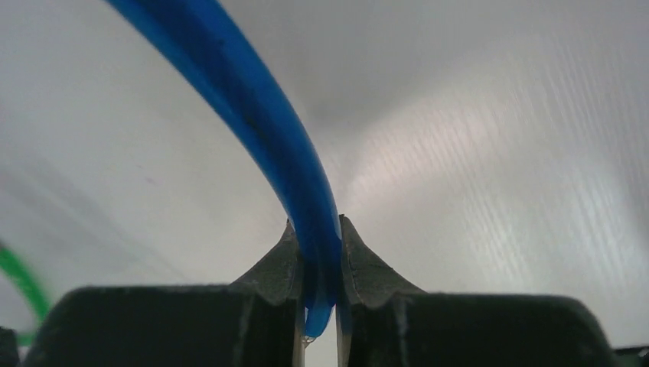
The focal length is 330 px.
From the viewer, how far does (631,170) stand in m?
0.152

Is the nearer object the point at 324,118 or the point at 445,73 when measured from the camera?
the point at 445,73

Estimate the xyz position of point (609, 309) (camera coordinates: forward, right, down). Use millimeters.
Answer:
(207, 179, 80)

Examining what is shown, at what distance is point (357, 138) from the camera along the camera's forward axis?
0.552 ft

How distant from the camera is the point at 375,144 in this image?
16.8cm

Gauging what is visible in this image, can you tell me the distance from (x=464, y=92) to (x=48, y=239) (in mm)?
337

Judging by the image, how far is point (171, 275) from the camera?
0.274 m

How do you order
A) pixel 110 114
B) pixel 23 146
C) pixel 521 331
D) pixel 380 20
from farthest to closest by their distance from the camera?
pixel 23 146, pixel 110 114, pixel 380 20, pixel 521 331

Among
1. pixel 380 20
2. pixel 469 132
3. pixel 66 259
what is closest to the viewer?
pixel 380 20

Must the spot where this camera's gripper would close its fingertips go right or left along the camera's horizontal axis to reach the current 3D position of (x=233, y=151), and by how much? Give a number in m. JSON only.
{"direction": "left", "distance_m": 0.052}

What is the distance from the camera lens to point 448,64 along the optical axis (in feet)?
0.459

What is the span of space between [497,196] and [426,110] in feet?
0.208

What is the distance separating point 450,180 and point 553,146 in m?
0.048

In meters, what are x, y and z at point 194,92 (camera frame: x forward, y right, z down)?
(0.170, -0.068, -0.047)

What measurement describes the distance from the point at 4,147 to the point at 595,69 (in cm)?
33.7

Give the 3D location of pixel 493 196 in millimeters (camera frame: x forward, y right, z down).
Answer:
(174, 88, 7)

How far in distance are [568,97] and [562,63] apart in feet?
0.051

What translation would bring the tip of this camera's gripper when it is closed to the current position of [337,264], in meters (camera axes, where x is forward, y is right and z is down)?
(-0.054, 0.004, 0.006)

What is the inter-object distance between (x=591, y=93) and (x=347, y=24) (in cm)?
10.6

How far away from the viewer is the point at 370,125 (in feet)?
0.534

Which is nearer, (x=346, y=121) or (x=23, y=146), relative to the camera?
(x=346, y=121)

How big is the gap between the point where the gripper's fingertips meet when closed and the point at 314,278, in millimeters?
56

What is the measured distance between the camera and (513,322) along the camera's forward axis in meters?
0.032

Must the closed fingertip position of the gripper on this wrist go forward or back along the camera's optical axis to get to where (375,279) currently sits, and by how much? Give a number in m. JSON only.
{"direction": "back", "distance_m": 0.070}

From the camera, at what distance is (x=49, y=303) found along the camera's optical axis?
347 mm

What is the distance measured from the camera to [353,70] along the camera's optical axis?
0.149 m

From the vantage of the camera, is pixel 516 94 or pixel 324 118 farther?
pixel 324 118
